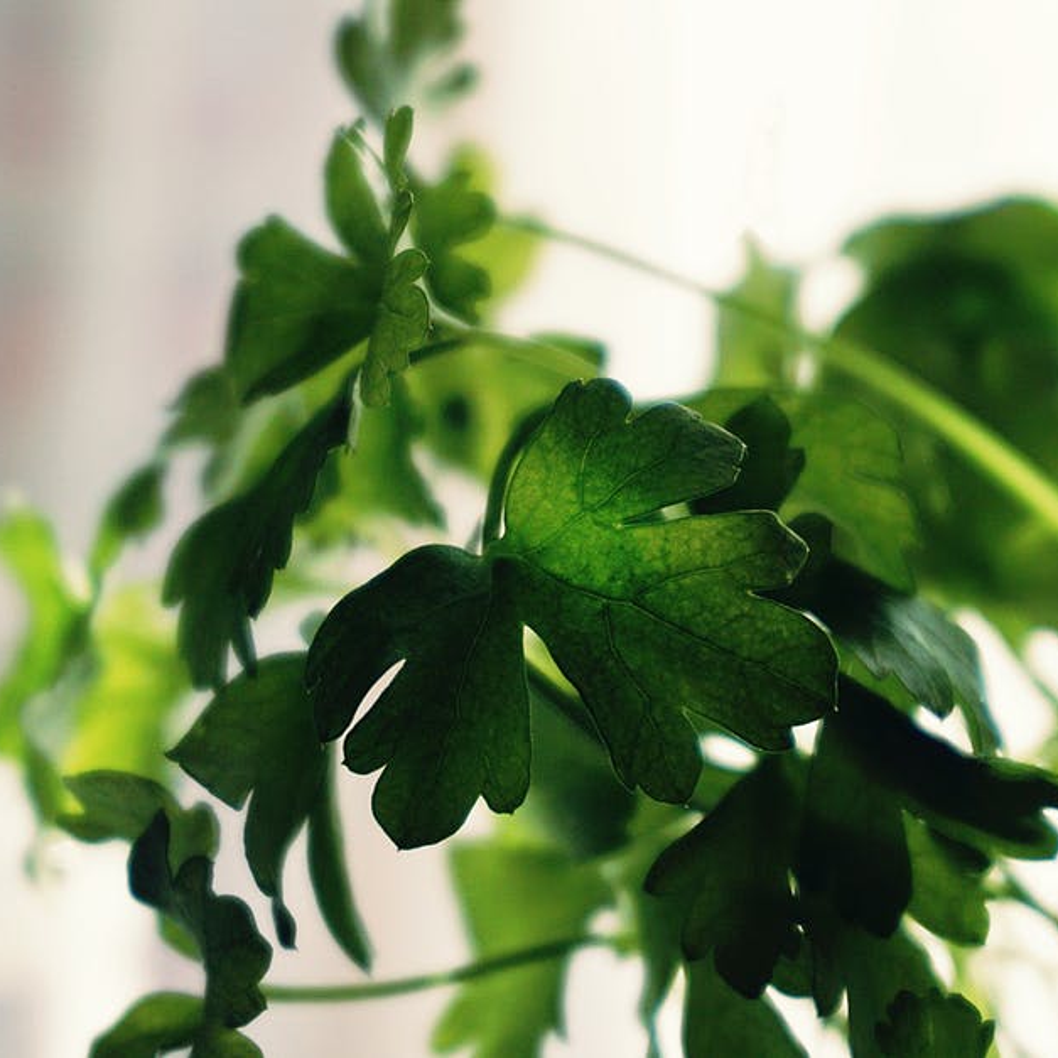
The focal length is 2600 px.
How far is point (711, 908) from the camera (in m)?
0.214
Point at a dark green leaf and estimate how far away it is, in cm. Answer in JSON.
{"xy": [1047, 395], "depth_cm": 29.4}
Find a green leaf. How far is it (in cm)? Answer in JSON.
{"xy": [586, 615], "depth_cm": 20.7}
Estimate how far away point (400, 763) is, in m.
0.206
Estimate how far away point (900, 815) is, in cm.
21.3
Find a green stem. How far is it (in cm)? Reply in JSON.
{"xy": [945, 431], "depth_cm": 26.2}
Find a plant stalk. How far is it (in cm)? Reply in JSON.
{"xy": [434, 979], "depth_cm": 23.9}
